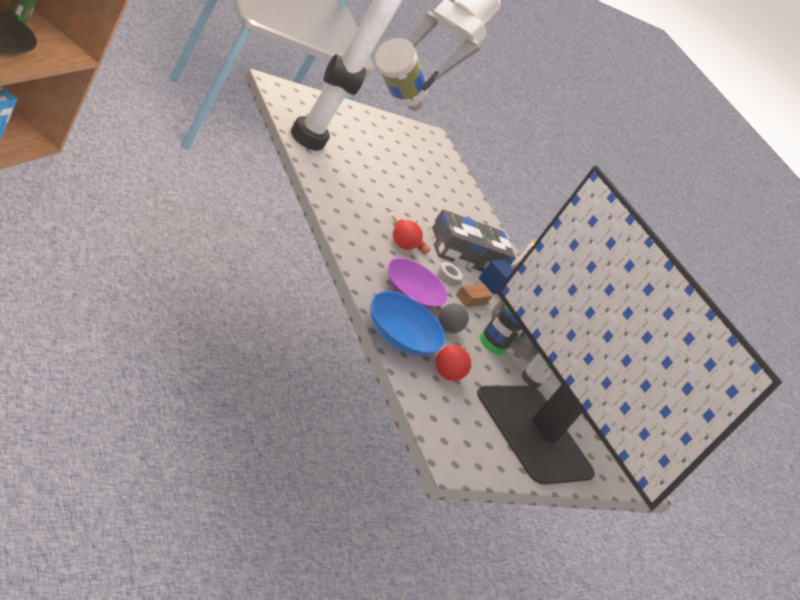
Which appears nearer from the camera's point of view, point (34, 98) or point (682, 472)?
point (682, 472)

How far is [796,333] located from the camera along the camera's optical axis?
4.831 metres

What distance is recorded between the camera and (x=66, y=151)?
9.713 ft

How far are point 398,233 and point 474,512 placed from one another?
2.861 ft

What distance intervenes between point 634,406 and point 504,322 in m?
0.349

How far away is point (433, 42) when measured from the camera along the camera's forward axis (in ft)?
16.906

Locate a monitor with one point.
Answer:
[621, 351]

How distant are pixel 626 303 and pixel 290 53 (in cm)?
266.9

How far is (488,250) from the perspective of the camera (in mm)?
2298

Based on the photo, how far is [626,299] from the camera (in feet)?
6.033

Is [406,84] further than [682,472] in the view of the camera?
Yes

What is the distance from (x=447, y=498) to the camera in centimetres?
175.4

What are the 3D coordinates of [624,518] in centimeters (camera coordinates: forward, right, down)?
(306.4, 62.3, 60.6)

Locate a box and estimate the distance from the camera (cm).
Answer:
(469,241), 227.1 cm

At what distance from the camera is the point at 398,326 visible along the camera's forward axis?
1999mm

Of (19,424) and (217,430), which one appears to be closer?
(19,424)

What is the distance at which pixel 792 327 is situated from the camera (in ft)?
15.945

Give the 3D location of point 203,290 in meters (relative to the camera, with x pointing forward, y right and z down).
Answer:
(2.825, -0.503, -0.024)

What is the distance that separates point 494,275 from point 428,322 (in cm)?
30.8
